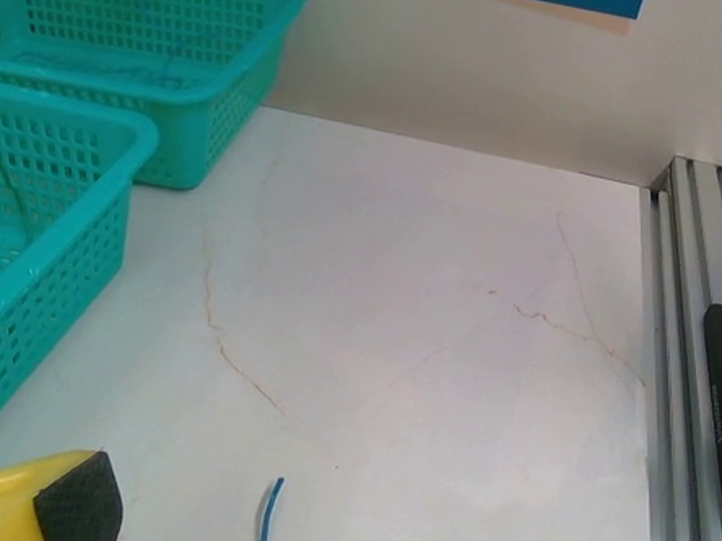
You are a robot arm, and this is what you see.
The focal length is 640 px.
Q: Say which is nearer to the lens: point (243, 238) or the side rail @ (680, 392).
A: The side rail @ (680, 392)
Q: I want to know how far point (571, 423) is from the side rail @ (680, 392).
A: About 0.088 m
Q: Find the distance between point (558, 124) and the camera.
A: About 0.622 m
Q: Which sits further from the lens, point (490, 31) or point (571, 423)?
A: Point (490, 31)
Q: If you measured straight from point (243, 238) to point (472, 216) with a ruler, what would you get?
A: About 0.183 m
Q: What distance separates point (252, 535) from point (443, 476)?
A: About 0.104 m
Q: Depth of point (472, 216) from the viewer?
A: About 0.520 m
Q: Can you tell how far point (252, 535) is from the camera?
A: About 0.333 m
